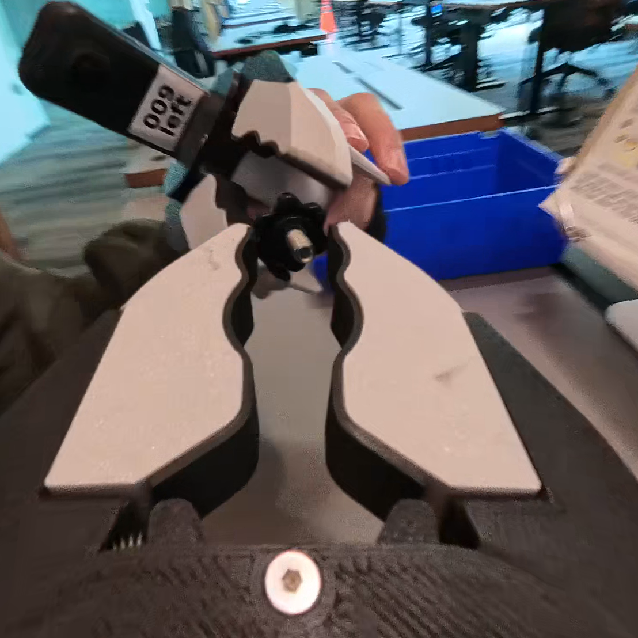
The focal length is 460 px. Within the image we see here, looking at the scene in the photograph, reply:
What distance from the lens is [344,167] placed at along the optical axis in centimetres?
13.3

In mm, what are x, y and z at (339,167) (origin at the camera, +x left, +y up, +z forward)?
(-6, 45, 132)

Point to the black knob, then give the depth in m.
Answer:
(287,245), 0.136 m

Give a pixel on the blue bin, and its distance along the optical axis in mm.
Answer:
[458,215], 474 mm

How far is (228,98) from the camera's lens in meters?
0.201

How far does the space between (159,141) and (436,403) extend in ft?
0.727

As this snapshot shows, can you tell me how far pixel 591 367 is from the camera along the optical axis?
0.418m

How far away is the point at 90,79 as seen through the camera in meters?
0.198

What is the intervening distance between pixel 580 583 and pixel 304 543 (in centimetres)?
28.9

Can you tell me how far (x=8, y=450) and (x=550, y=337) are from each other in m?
0.462

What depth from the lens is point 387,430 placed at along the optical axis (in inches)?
2.93

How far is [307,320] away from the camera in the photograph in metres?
0.504

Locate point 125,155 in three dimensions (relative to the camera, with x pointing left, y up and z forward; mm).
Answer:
(1650, 1399, 3693)

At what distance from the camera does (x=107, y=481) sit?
6.6 cm

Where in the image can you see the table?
(547, 364)

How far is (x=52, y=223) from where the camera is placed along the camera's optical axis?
2.723 m
